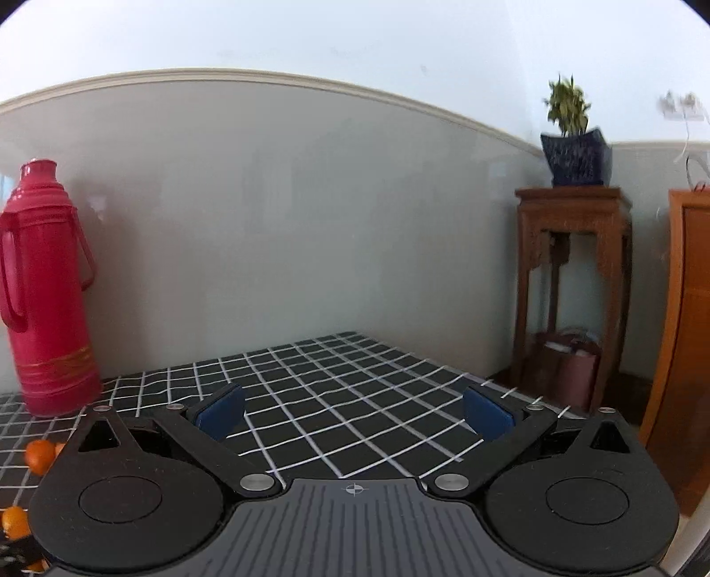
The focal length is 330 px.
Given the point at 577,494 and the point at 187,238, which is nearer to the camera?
the point at 577,494

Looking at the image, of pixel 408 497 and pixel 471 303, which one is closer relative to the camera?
pixel 408 497

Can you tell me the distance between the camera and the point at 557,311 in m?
1.042

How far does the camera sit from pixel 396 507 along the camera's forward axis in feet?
0.165

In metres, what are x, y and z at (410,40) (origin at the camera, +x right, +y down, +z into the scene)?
(0.163, -0.754, 0.704)

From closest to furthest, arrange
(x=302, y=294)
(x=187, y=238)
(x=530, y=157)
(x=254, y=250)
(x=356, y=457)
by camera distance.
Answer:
(x=356, y=457) < (x=187, y=238) < (x=254, y=250) < (x=302, y=294) < (x=530, y=157)

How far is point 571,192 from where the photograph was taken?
0.660m

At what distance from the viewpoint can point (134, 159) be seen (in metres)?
0.440

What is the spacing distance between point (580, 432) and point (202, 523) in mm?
85

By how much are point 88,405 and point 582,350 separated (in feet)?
3.660

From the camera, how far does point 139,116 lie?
0.426 metres

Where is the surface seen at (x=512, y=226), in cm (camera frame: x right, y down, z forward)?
(52.6, -26.4, 97.9)

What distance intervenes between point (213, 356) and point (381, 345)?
11.99 inches

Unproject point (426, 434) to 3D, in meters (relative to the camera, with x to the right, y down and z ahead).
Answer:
(0.074, 0.126, 0.308)

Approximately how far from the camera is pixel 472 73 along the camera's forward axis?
2.745 ft

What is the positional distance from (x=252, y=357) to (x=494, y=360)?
30.64 inches

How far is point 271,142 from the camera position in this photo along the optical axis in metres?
0.563

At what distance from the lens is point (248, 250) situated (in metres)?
0.574

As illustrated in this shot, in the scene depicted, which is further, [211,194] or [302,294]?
[302,294]

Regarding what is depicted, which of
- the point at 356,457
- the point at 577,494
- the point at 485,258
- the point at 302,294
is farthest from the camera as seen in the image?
the point at 485,258

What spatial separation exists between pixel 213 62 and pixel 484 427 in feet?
2.364

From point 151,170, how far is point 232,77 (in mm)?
241

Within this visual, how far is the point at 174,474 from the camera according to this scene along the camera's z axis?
54 millimetres
